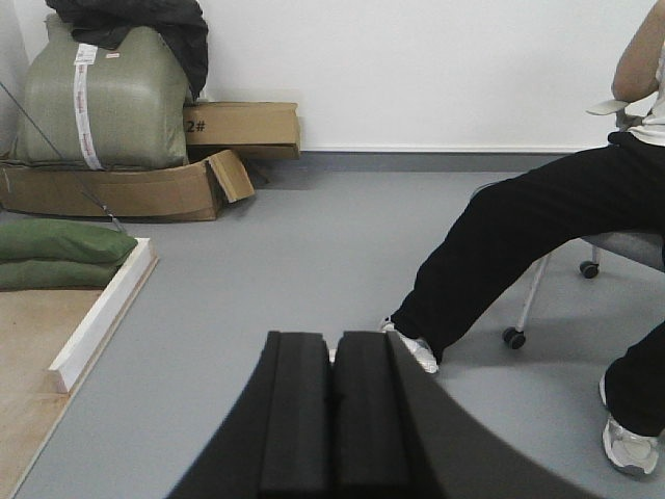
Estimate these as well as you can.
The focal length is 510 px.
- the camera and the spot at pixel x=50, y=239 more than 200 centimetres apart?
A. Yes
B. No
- B
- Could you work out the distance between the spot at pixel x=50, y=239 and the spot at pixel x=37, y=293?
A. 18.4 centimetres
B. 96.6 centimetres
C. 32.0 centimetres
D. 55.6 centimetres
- A
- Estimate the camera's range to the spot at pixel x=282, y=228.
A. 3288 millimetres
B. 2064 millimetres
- B
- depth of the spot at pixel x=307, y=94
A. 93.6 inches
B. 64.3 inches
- A
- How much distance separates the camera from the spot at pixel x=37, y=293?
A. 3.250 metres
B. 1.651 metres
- B
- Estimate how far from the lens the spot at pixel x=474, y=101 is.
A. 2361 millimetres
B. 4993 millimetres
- A
